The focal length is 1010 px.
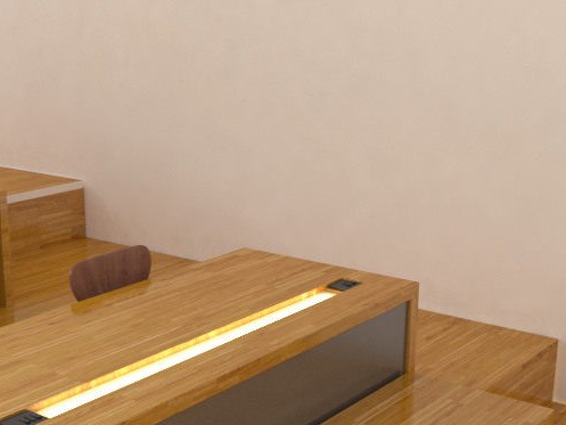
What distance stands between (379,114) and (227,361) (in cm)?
262

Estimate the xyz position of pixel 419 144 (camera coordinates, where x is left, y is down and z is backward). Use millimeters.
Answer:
(-663, -330, -5005)

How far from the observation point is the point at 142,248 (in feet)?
11.8

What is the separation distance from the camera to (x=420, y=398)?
3.30m

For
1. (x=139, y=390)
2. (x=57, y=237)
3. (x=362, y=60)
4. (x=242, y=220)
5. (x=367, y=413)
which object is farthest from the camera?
(x=57, y=237)

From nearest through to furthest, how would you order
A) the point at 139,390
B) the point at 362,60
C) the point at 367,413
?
the point at 139,390 → the point at 367,413 → the point at 362,60

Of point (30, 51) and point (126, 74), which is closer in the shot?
point (126, 74)

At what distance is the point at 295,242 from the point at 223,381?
9.59ft

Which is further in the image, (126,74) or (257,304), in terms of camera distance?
(126,74)

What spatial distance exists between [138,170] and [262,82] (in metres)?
1.10

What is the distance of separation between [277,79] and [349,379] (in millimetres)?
2550

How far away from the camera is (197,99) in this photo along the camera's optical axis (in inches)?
228

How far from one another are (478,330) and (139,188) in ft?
7.74

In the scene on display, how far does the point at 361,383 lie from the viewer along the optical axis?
10.8ft

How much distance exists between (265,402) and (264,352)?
0.16 metres

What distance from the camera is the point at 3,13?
6614 millimetres

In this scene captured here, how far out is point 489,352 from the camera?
4.55 m

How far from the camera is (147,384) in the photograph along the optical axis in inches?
101

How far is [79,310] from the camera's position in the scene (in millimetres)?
3139

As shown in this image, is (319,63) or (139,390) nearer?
(139,390)

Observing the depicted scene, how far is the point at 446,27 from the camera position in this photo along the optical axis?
4.82 meters

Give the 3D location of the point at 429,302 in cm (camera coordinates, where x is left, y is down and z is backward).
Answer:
(-74, 46, -512)

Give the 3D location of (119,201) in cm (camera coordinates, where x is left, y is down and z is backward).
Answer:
(103, -7, -630)
